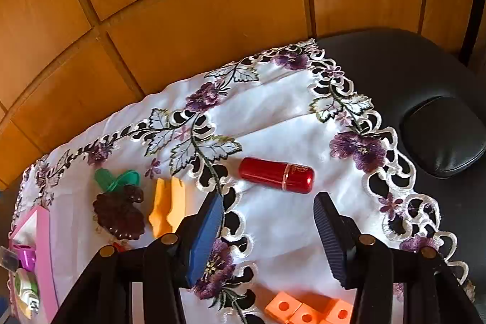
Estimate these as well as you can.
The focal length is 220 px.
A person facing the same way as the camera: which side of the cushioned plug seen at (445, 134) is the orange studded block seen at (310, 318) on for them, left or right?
Left.
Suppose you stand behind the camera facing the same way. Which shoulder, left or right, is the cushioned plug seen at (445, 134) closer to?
Right.
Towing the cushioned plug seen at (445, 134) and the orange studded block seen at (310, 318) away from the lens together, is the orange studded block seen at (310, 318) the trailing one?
Yes.
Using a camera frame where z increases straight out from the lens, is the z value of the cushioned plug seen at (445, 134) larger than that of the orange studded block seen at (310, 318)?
Yes.
